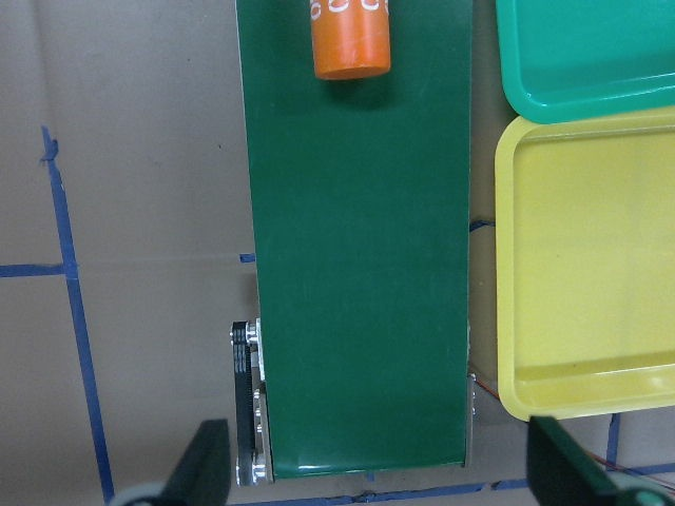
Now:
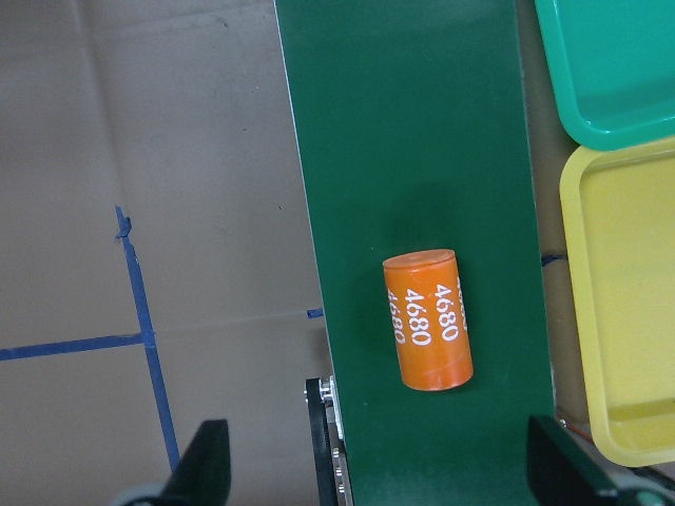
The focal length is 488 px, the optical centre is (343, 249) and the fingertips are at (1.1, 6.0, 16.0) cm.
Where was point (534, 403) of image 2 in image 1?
[449, 359]
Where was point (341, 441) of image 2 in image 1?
[262, 382]
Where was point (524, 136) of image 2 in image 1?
[467, 99]
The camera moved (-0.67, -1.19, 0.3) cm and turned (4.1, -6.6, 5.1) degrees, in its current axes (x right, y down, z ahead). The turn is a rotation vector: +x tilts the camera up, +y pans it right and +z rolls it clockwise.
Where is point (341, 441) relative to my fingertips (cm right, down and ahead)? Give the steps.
Same point in image 1: (262, 382)
Lens distortion: small
Corrected for the turn = (262, 382) rotated by (-4.1, 6.6, -5.1) degrees = (331, 423)
Disparity in y = 423 − 441 = -18 px
Pixels from centre = 423 − 249 = 174 px
Depth = (focal length × move down − pixels from centre × move ahead) ÷ disparity = (488 × (-1.19) − 174 × 0.3) ÷ (-18) = (-580.72 − 52.2) ÷ (-18) = -632.92 ÷ (-18) = 35.2 cm
Right of the camera = (x − centre x) × depth ÷ focal length = (341 − 343) × 35.2 ÷ 488 = -0.1 cm
Down from the camera = (y − centre y) × depth ÷ focal length = (441 − 249) × 35.2 ÷ 488 = 13.8 cm
Offset = (right, down, depth) − fingertips = (-0.1, 13.8, 35.2) − (1.1, 6.0, 16.0) = (-1.2, 7.8, 19.2) cm
Would the fingertips close on that exact spot? no
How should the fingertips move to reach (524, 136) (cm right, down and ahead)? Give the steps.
Same point in image 1: (467, 99)
Lens distortion: small
Corrected for the turn = (467, 99) rotated by (-4.1, 6.6, -5.1) degrees = (513, 119)
Disparity in y = 119 − 136 = -17 px
Pixels from centre = 119 − 249 = -130 px
Depth = (focal length × move down − pixels from centre × move ahead) ÷ disparity = (488 × (-1.19) − (-130) × 0.3) ÷ (-17) = (-580.72 − (-39)) ÷ (-17) = -541.72 ÷ (-17) = 31.9 cm
Right of the camera = (x − centre x) × depth ÷ focal length = (524 − 343) × 31.9 ÷ 488 = 11.8 cm
Down from the camera = (y − centre y) × depth ÷ focal length = (136 − 249) × 31.9 ÷ 488 = -7.4 cm
Offset = (right, down, depth) − fingertips = (11.8, -7.4, 31.9) − (1.1, 6.0, 16.0) = (10.7, -13.4, 15.9) cm
Would the fingertips close on that exact spot? no
